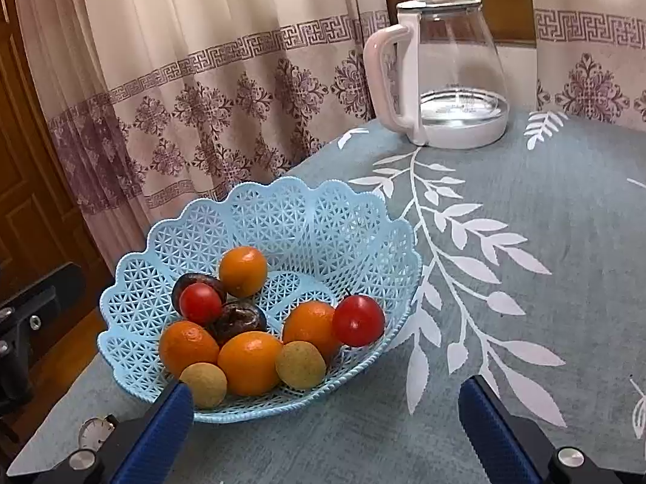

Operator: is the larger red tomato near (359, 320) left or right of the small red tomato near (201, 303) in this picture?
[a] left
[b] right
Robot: [b] right
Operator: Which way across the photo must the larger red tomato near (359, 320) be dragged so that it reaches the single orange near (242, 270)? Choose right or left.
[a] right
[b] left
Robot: [b] left
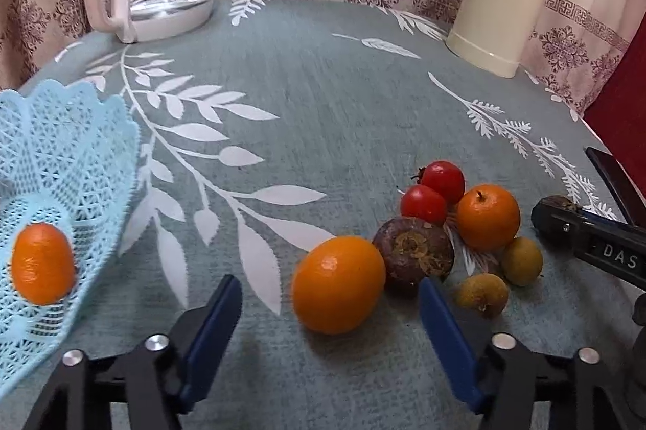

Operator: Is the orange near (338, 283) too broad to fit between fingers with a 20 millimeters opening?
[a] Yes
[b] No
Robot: [a] Yes
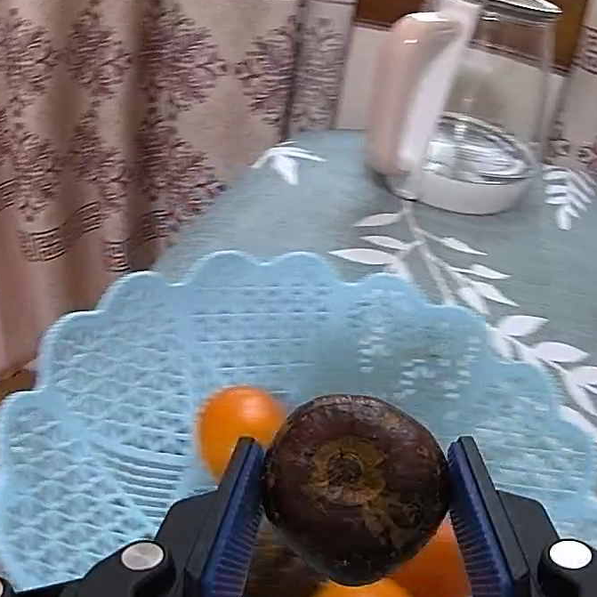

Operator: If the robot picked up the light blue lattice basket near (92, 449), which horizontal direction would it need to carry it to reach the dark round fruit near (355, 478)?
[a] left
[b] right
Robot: [b] right
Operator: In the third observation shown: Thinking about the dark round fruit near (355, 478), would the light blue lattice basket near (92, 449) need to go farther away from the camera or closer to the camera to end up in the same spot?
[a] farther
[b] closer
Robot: [b] closer
